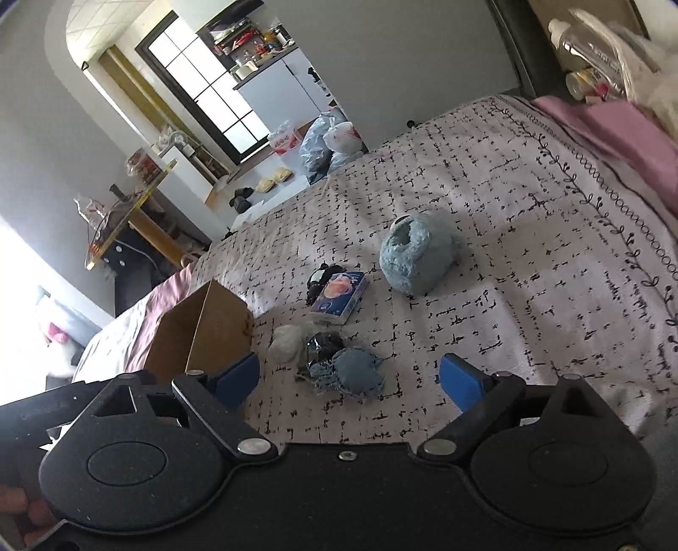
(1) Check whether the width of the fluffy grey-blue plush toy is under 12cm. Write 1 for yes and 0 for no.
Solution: 1
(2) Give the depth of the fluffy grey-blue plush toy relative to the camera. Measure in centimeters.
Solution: 30.3cm
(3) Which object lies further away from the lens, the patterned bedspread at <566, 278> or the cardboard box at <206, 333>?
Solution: The cardboard box
